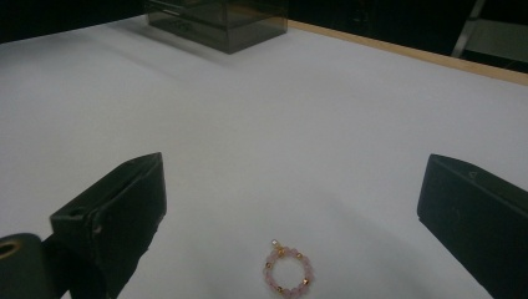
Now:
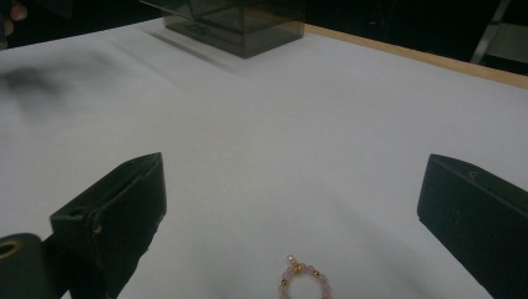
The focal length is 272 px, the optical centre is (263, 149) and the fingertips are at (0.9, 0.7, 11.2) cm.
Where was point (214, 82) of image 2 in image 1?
[199, 77]
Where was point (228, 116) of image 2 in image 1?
[214, 110]
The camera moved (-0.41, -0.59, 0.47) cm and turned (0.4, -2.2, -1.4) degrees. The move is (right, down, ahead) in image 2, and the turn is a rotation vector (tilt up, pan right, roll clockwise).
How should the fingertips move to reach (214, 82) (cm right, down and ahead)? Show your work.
Same point in image 1: (199, 77)
Lens distortion: small
Corrected for the turn = (199, 77) rotated by (-0.4, 2.2, 1.4) degrees = (212, 78)
Parallax in y = 78 - 82 = -4 px, too small to triangulate
Estimated depth: about 33.1 cm
Right of the camera = (x - centre x) * depth / focal length = (214 - 263) * 33.1 / 272 = -6.0 cm
Down from the camera = (y - centre y) * depth / focal length = (82 - 149) * 33.1 / 272 = -8.2 cm
From the fingertips = (right, down, depth) - fingertips = (-6.0, -8.2, 33.1) - (0.9, 0.7, 11.2) = (-6.9, -8.9, 21.9) cm
Between the fingers? no
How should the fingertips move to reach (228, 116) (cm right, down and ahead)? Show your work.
Same point in image 1: (214, 110)
Lens distortion: small
Corrected for the turn = (214, 110) rotated by (-0.4, 2.2, 1.4) degrees = (226, 111)
Parallax in y = 111 - 116 = -5 px, too small to triangulate
Estimated depth: about 27.2 cm
Right of the camera = (x - centre x) * depth / focal length = (228 - 263) * 27.2 / 272 = -3.5 cm
Down from the camera = (y - centre y) * depth / focal length = (116 - 149) * 27.2 / 272 = -3.3 cm
From the fingertips = (right, down, depth) - fingertips = (-3.5, -3.3, 27.2) - (0.9, 0.7, 11.2) = (-4.4, -4.0, 16.0) cm
Between the fingers? no
